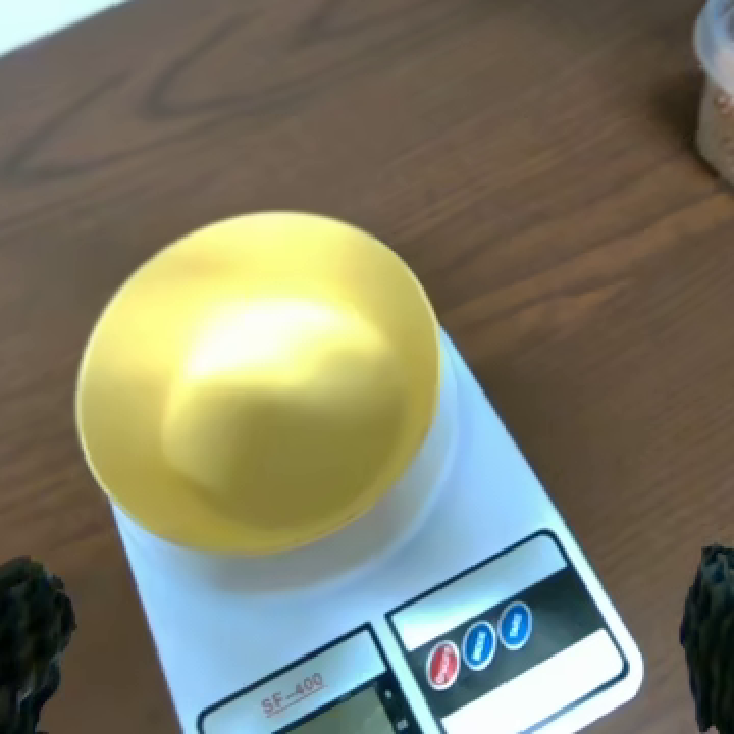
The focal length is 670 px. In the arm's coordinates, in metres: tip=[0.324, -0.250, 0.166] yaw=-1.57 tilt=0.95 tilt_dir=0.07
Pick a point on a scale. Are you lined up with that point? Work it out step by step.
Scale: at (431, 622)
Where the gripper would land, going straight down: (414, 671)
Gap right in the picture ≈ 0.007 m
Gap up in the picture ≈ 0.016 m
Picture right, in the arm's axes = (cos(yaw), sin(yaw)) = (cos(-1.57), sin(-1.57)) = (0.001, -1.000)
Picture up, in the arm's axes = (-sin(yaw), cos(yaw)) = (1.000, 0.001)
Move = gap right × picture right + gap up × picture up = 0.007 × (0.001, -1.000) + 0.016 × (1.000, 0.001) = (0.016, -0.007) m
Target = tip + move = (0.324, -0.250) + (0.016, -0.007) = (0.340, -0.257) m
Length of the move = √(0.016² + (-0.007)²) = 0.017 m
Lined up (within 0.02 m)? 0.017 < 0.02, so yes
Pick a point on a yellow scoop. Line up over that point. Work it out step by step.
Yellow scoop: at (259, 384)
Where the gripper would land, going straight down: (414, 671)
Gap right in the picture ≈ -0.056 m
Gap up in the picture ≈ 0.098 m
Picture right, in the arm's axes = (cos(yaw), sin(yaw)) = (cos(-1.57), sin(-1.57)) = (0.001, -1.000)
Picture up, in the arm's axes = (-sin(yaw), cos(yaw)) = (1.000, 0.001)
Move = gap right × picture right + gap up × picture up = -0.056 × (0.001, -1.000) + 0.098 × (1.000, 0.001) = (0.098, 0.056) m
Target = tip + move = (0.324, -0.250) + (0.098, 0.056) = (0.422, -0.194) m
Length of the move = √(0.098² + 0.056²) = 0.113 m
Lined up to begin with (within 0.02 m)? 0.113 ≥ 0.02, so no
